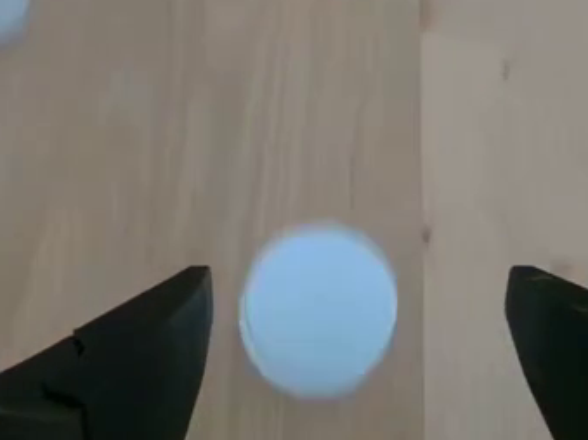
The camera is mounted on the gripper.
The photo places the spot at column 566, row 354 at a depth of 3.3 in.
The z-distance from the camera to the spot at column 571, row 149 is 8.8 in.
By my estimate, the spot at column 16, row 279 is 7.7 in from the camera.
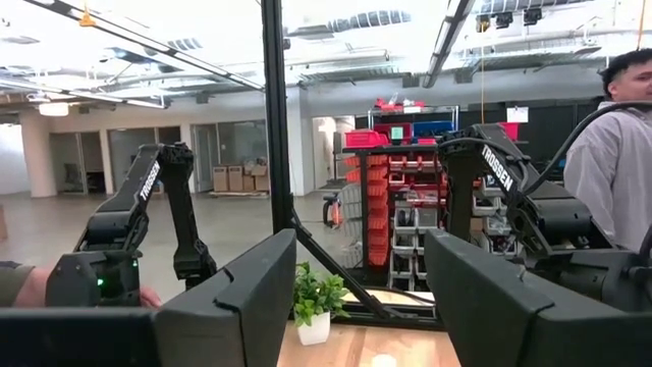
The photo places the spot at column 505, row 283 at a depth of 2.6 in.
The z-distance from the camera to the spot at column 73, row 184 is 222.7 in.
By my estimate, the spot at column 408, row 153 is 100.5 in from the camera.
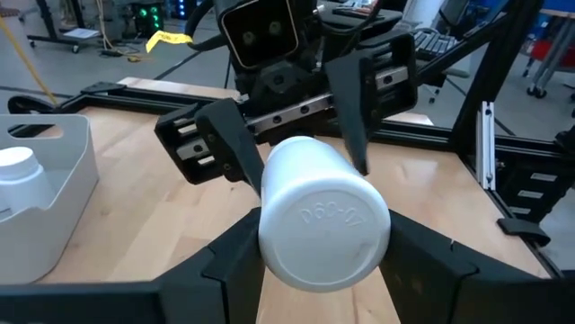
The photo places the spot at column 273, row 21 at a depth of 7.2 in.
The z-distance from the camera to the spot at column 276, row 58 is 7.9 in.
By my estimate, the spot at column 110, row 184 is 15.0 in from the camera.
